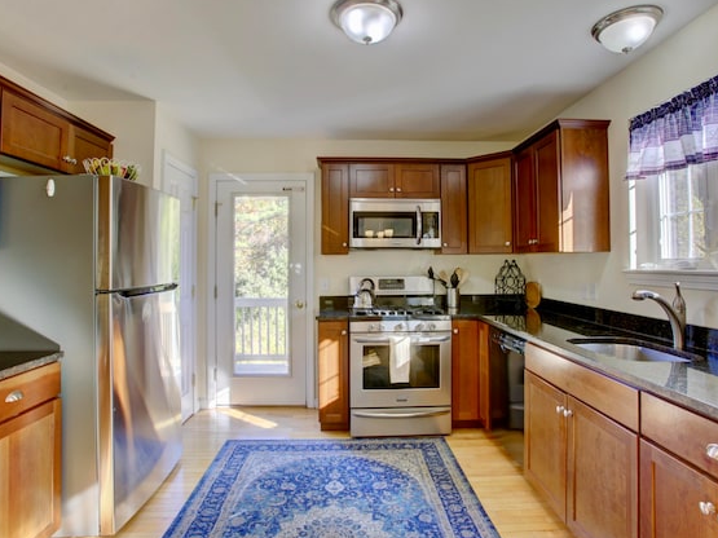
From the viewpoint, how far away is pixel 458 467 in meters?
2.56

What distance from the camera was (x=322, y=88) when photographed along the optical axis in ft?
8.48

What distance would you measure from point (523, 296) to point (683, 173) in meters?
1.77

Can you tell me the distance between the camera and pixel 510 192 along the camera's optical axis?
3.25 metres

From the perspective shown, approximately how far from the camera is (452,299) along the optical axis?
3.52m

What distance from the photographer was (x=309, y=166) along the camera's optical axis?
12.0ft

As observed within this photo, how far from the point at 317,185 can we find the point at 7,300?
2413 millimetres

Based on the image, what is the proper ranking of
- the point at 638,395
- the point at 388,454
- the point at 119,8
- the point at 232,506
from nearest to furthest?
the point at 638,395
the point at 119,8
the point at 232,506
the point at 388,454

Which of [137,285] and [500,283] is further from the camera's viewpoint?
[500,283]

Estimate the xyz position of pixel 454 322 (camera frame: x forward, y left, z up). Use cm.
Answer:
(309, -75, -42)

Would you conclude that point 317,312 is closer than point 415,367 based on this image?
No

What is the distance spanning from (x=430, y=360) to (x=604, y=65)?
2.22 metres

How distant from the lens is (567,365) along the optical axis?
1842 mm

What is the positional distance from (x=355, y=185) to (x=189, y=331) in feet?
6.23

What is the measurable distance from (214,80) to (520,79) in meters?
1.94

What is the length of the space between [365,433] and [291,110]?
98.6 inches

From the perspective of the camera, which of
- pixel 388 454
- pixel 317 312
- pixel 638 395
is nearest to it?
pixel 638 395

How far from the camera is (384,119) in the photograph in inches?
124

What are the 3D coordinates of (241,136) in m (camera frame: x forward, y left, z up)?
(3.56, 1.07, 1.20)

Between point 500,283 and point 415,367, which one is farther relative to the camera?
point 500,283

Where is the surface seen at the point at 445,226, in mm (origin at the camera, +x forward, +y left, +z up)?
(3439, -757, 367)

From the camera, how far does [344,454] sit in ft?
8.94

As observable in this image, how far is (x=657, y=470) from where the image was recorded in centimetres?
131
